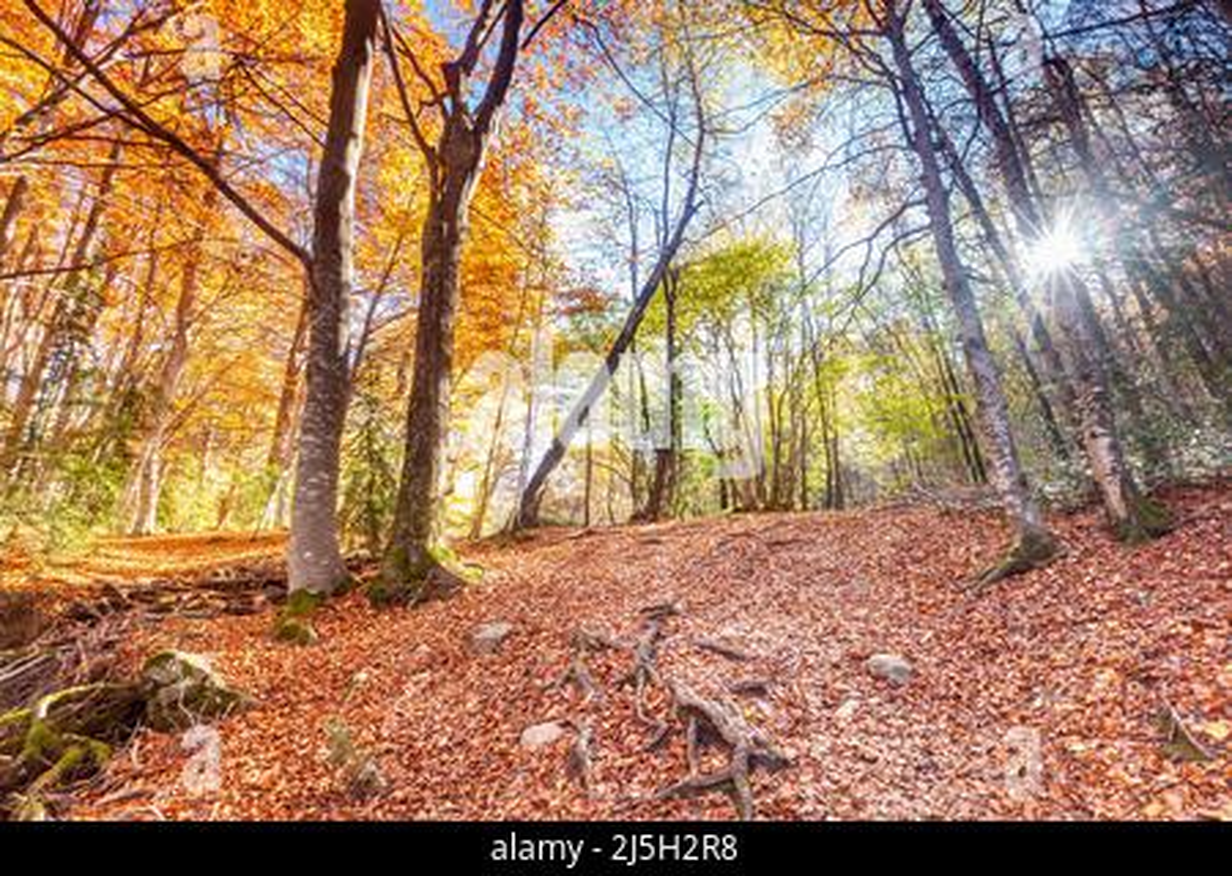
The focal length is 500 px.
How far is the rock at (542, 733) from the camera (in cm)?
359.8
